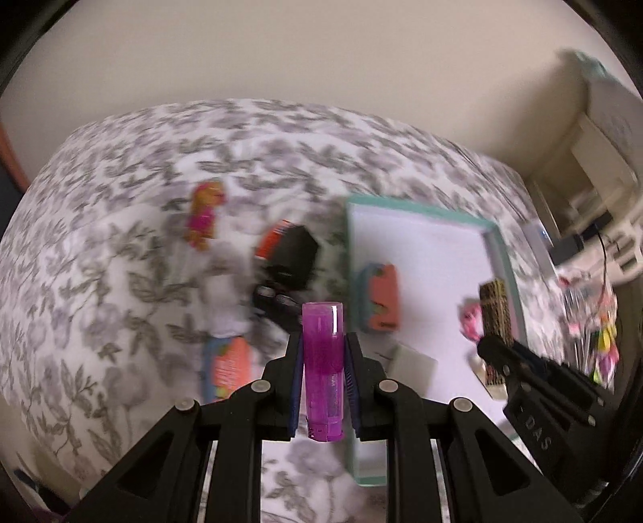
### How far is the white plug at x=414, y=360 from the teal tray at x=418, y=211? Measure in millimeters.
My estimate is 183 mm.

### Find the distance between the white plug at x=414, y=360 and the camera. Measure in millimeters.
Estimated at 199 mm.

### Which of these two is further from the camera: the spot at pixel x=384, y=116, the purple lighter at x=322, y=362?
Farther: the spot at pixel x=384, y=116

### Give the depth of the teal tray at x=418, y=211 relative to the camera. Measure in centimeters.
Depth: 28.6 cm.

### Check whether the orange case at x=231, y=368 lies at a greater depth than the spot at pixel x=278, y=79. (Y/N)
N

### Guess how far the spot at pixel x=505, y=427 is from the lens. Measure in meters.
0.196 m or so.

